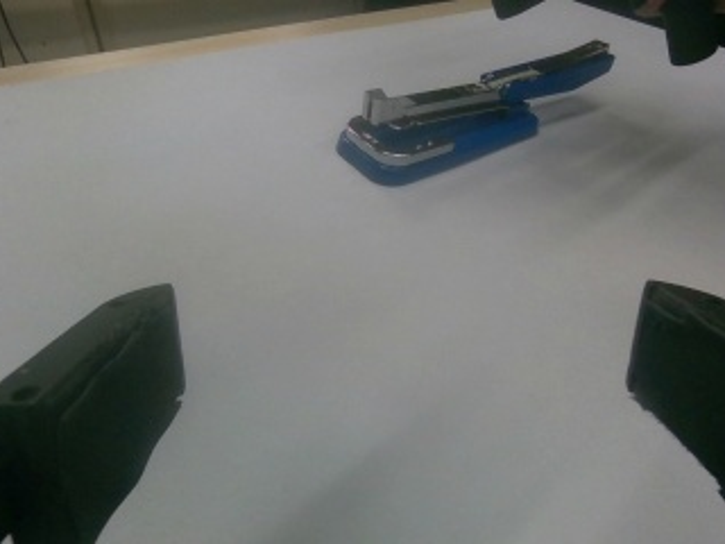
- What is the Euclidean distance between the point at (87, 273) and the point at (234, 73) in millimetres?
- 221 mm
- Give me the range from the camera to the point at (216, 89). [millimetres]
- 348 mm
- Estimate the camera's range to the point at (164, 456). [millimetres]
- 154 mm
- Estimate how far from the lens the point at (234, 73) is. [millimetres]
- 369 mm
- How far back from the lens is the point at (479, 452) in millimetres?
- 163 mm
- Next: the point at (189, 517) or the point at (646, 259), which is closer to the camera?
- the point at (189, 517)
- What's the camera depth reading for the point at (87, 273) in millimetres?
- 209 mm
